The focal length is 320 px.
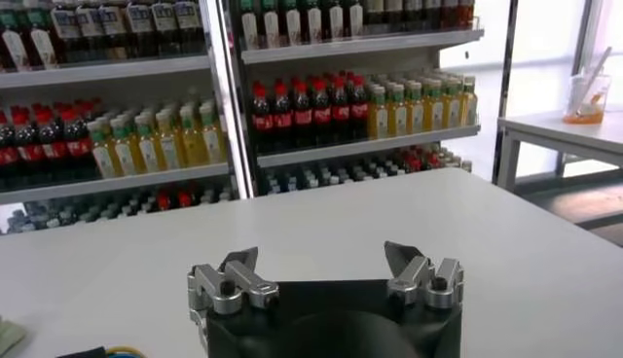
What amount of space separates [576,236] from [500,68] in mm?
1708

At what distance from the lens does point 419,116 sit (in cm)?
121.9

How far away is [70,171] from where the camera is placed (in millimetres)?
1073

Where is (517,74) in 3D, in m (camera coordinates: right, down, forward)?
(1.228, -0.659, 1.943)

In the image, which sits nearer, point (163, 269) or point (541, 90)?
point (163, 269)

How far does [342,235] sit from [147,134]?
0.881 meters

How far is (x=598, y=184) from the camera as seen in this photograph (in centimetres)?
226.8

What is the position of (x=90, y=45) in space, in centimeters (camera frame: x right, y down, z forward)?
(-70.5, -43.1, 100.1)

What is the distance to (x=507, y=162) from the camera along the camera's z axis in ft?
3.697

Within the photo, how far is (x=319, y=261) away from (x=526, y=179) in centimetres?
234.3

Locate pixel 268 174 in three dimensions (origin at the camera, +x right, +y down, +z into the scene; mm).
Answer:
(-201, -35, 1380)

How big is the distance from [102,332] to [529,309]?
44.8cm

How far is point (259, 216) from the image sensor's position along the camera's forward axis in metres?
0.568

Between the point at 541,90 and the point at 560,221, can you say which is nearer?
the point at 560,221

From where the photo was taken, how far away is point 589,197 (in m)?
2.102

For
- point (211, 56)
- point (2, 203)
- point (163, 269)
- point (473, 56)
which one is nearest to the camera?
point (163, 269)

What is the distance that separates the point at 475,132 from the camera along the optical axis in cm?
126.7

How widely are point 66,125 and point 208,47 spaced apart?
0.541 meters

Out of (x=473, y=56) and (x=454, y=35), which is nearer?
(x=454, y=35)

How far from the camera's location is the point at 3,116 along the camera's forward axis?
1.065m

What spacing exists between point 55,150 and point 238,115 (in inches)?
24.06

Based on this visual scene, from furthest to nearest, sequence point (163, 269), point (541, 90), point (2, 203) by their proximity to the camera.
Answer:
point (541, 90), point (2, 203), point (163, 269)

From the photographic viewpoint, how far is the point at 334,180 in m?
1.227
